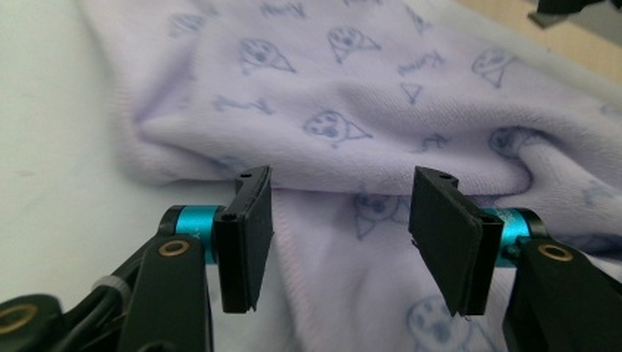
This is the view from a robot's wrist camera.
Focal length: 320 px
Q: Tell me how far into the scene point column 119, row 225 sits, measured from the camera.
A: About 12.2 centimeters.
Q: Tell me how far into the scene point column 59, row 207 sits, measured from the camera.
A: About 12.1 centimeters.
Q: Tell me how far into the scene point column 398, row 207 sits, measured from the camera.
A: About 11.9 centimeters.
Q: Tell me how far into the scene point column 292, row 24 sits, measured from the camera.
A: About 16.9 centimeters.
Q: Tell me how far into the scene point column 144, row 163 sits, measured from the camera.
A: About 11.7 centimeters.
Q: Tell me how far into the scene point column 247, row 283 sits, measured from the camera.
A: About 7.2 centimeters.
